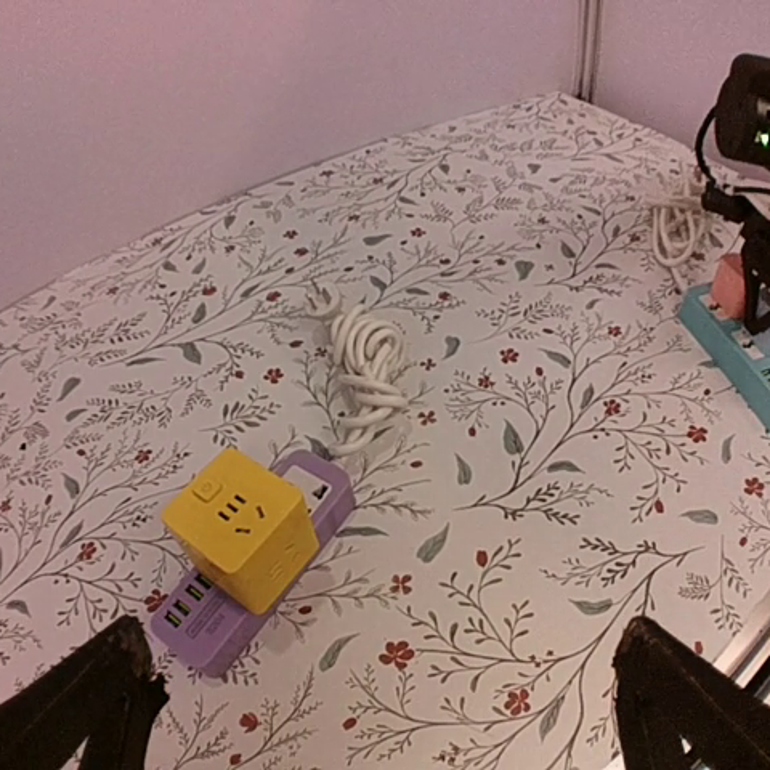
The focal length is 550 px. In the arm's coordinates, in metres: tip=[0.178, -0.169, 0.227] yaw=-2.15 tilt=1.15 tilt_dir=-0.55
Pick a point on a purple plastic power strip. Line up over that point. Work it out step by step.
Purple plastic power strip: at (199, 621)
Spot straight below the gripper: (407, 734)
Gap right in the picture: about -0.120 m
Gap up in the picture: about 0.059 m
Picture right, in the arm's axes = (cos(yaw), sin(yaw)) = (cos(-2.15), sin(-2.15)) = (-0.547, -0.837)
Picture up, in the arm's axes = (-sin(yaw), cos(yaw)) = (0.837, -0.547)
Move = gap right * picture right + gap up * picture up = -0.120 * (-0.547, -0.837) + 0.059 * (0.837, -0.547) = (0.115, 0.068) m
Target = tip + move = (0.178, -0.169) + (0.115, 0.068) = (0.293, -0.101) m
Distance to move = sqrt(0.115^2 + 0.068^2) = 0.134 m
Lined up to begin with (within 0.02 m)? 0.134 >= 0.02, so no
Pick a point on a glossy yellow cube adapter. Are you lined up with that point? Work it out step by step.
Glossy yellow cube adapter: at (243, 522)
Spot straight below the gripper: (407, 734)
Gap right in the picture: about -0.079 m
Gap up in the picture: about 0.097 m
Picture right, in the arm's axes = (cos(yaw), sin(yaw)) = (cos(-2.15), sin(-2.15)) = (-0.547, -0.837)
Picture up, in the arm's axes = (-sin(yaw), cos(yaw)) = (0.837, -0.547)
Move = gap right * picture right + gap up * picture up = -0.079 * (-0.547, -0.837) + 0.097 * (0.837, -0.547) = (0.124, 0.013) m
Target = tip + move = (0.178, -0.169) + (0.124, 0.013) = (0.302, -0.156) m
Distance to move = sqrt(0.124^2 + 0.013^2) = 0.125 m
Lined up (within 0.02 m)? 0.125 >= 0.02, so no
